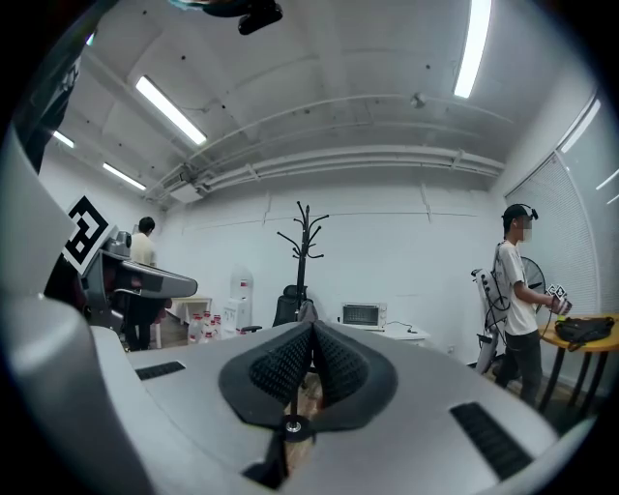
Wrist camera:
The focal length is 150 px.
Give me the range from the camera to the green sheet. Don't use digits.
Can't see any green sheet.
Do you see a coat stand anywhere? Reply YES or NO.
YES.
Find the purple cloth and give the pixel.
Not in this picture.
